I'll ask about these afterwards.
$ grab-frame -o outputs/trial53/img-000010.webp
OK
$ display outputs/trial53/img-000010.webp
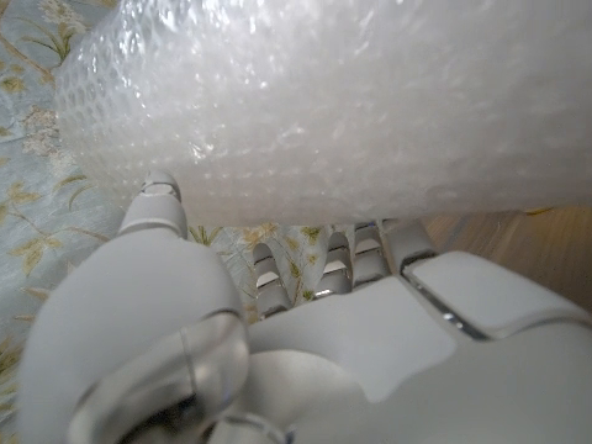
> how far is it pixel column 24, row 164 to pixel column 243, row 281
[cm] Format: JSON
{"value_cm": 37.5}
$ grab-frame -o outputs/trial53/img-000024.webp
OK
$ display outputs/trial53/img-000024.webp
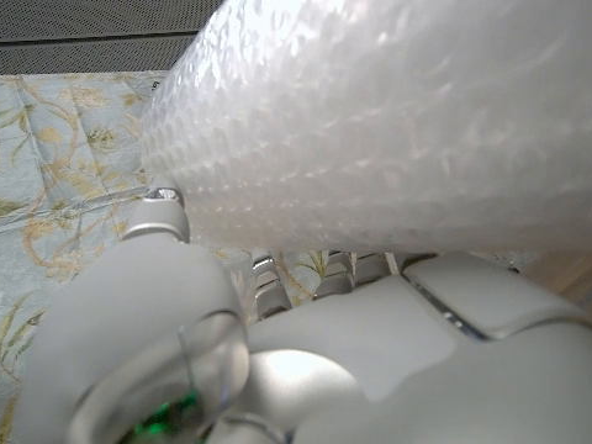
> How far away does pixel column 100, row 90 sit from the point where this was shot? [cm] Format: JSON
{"value_cm": 51.0}
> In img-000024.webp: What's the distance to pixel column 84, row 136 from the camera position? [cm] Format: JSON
{"value_cm": 49.3}
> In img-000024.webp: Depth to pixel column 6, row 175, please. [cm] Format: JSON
{"value_cm": 43.3}
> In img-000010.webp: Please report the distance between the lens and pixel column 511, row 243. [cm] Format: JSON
{"value_cm": 27.7}
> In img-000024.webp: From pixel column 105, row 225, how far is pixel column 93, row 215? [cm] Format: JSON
{"value_cm": 2.8}
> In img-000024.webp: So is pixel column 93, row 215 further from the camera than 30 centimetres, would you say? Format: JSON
{"value": true}
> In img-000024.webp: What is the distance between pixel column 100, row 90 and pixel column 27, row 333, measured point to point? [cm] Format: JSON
{"value_cm": 40.1}
